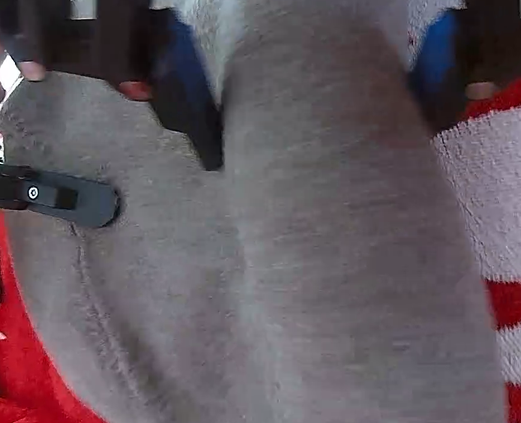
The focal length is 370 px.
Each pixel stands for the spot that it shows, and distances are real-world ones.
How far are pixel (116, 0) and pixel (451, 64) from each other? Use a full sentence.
The segment joining pixel (116, 0) and pixel (451, 64) has a length of 0.069 m.
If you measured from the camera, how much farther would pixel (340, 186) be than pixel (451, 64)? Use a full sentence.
Pixel (340, 186) is farther from the camera than pixel (451, 64) by 0.026 m.
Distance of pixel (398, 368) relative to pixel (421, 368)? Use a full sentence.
Pixel (398, 368) lies at a distance from pixel (421, 368) of about 0.006 m.
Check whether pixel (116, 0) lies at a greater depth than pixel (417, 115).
nope
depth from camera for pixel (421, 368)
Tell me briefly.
From the lens, pixel (421, 368) is about 0.085 m away.
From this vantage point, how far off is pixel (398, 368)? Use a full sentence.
The estimated depth of pixel (398, 368) from the camera is 0.086 m.
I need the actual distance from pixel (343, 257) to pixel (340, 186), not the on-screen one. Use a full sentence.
The actual distance between pixel (343, 257) and pixel (340, 186) is close to 0.019 m.
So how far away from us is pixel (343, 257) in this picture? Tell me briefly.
Pixel (343, 257) appears at a camera distance of 0.094 m.
